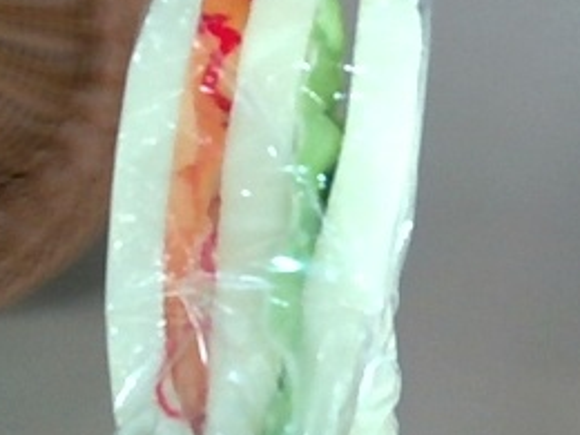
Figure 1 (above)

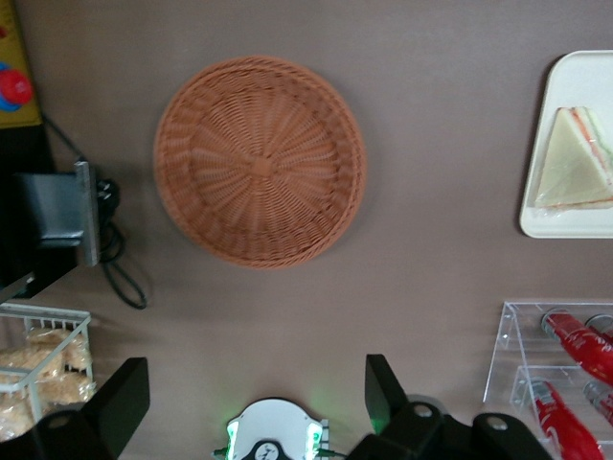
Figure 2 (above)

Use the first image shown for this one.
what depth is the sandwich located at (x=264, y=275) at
13.2 cm

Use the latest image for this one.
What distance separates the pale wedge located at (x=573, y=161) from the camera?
54.2 cm

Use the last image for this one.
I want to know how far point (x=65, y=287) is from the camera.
65.3 cm

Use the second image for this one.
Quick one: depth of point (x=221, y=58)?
51.4 cm

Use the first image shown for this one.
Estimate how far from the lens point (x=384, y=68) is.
14.5 cm

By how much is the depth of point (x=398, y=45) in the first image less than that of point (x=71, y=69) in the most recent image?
37.9 cm

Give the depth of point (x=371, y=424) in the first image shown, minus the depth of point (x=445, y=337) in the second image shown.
-52.5 cm

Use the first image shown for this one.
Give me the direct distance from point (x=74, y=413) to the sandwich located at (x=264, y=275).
38.8 cm

